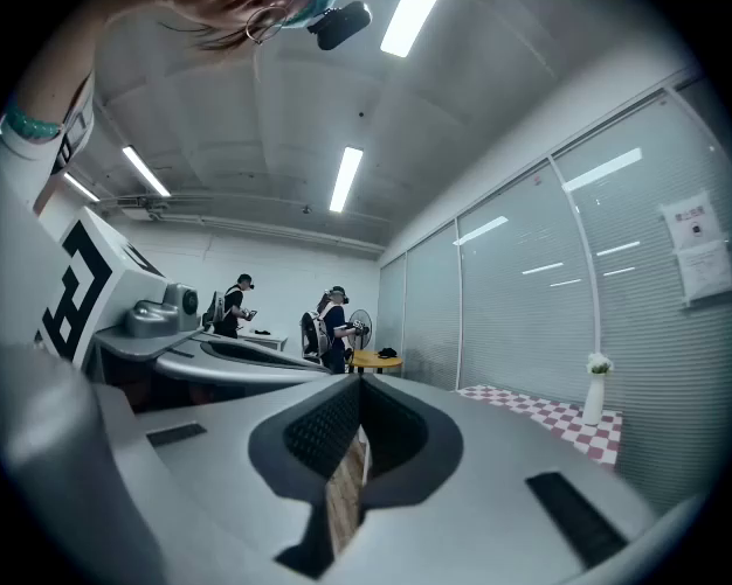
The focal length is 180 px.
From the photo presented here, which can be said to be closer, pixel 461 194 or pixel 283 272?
pixel 461 194

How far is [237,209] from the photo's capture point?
3191 millimetres

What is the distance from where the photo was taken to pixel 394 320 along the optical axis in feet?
9.221

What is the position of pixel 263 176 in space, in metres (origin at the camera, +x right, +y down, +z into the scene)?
(-1.956, -2.206, 2.707)

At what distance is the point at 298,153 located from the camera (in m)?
2.284

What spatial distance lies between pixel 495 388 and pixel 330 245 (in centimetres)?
354.7

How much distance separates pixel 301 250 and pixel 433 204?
2.616 metres

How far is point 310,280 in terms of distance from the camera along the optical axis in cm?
339.4

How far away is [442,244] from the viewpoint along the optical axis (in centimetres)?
193.1

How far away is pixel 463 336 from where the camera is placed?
4.895 ft

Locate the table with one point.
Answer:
[552, 416]

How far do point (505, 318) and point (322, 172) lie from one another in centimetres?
331.3

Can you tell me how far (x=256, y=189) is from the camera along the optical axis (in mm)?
3015

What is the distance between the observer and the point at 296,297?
326.8cm

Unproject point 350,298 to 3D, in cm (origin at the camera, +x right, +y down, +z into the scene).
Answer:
(-31.8, 11.8, 353.5)

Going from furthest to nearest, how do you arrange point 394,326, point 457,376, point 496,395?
1. point 394,326
2. point 457,376
3. point 496,395

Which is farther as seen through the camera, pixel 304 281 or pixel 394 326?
pixel 304 281

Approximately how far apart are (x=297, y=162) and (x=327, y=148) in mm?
622
